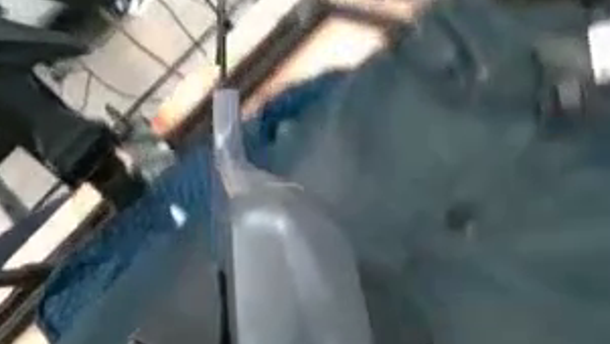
[INFO] pixel (17, 334) z-depth: 85 centimetres.
[INFO] pixel (27, 278) to pixel (17, 334) dist: 9 centimetres.
[INFO] pixel (315, 49) camera range: 89 centimetres.
[INFO] pixel (564, 1) camera depth: 140 centimetres.
[INFO] pixel (331, 308) vs pixel (27, 278) nearer: Pixel (331, 308).
[INFO] viewer distance to pixel (305, 288): 8 centimetres.
[INFO] pixel (523, 207) depth estimate: 53 centimetres.
[INFO] point-to-point distance pixel (564, 1)–pixel (315, 49): 74 centimetres.
